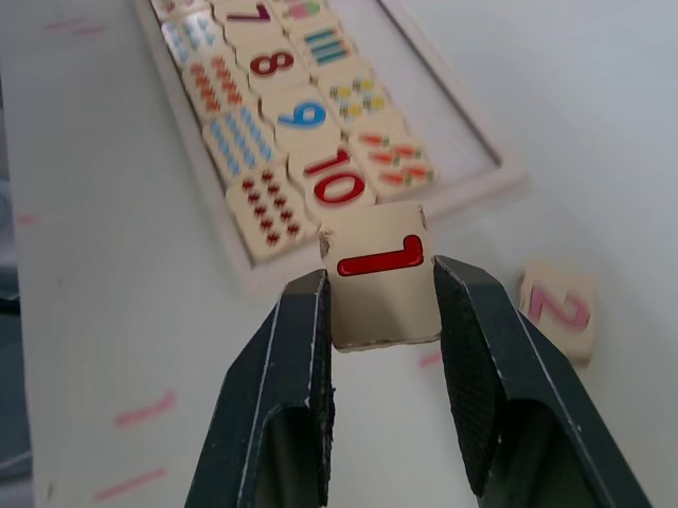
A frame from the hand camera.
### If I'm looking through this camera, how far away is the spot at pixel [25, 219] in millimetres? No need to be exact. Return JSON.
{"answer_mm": 174}

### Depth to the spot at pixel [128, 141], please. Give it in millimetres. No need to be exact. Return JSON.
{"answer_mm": 189}

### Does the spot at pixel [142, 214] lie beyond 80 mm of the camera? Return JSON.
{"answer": true}

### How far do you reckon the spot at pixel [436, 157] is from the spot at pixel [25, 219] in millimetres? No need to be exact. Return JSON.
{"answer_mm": 176}

